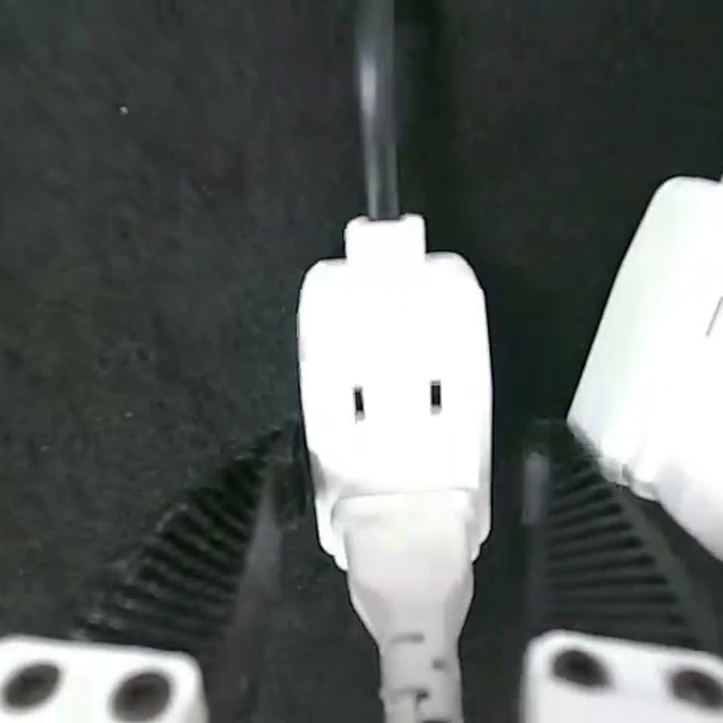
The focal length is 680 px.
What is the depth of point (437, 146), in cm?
12.4
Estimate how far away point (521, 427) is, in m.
0.144
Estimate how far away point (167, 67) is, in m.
0.109
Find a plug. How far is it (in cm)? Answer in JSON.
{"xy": [392, 327], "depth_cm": 11.1}
